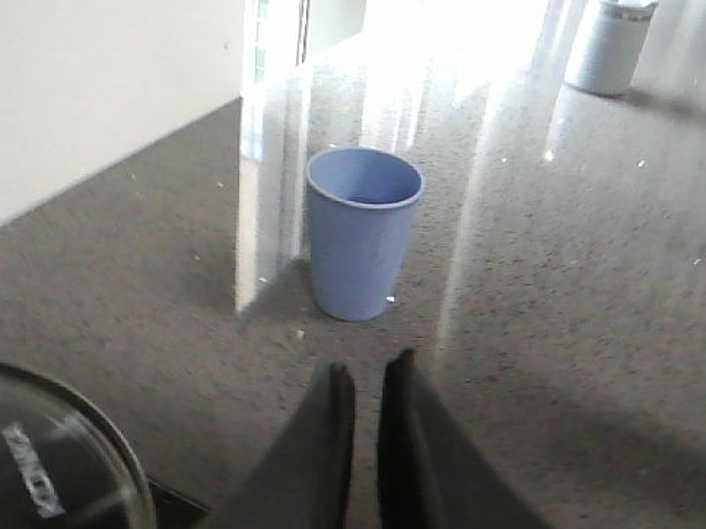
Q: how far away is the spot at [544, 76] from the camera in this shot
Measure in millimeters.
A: It's roughly 1023 millimeters from the lens.
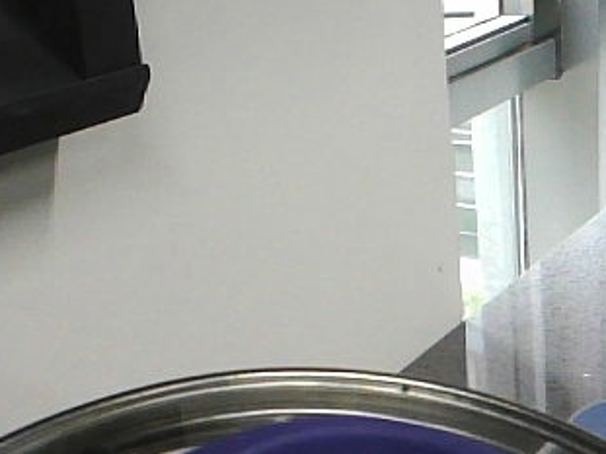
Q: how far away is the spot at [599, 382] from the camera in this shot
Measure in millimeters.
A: It's roughly 767 millimeters from the lens.
